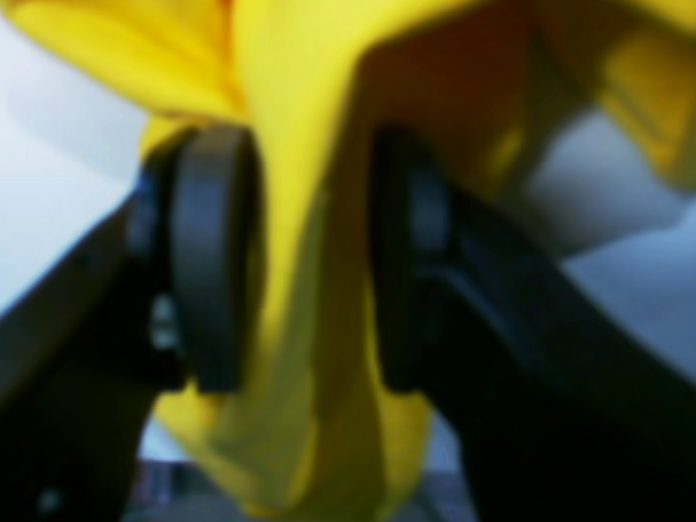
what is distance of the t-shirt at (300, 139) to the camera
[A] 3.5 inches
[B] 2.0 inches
A
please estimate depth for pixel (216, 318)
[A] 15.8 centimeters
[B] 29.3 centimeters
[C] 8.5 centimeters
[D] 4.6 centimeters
C
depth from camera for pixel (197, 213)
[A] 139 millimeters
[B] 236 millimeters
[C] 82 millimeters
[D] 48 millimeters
C
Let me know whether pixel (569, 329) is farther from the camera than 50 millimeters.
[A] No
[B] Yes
B
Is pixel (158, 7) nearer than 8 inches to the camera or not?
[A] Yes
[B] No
A
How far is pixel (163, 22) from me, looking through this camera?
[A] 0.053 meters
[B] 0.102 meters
B
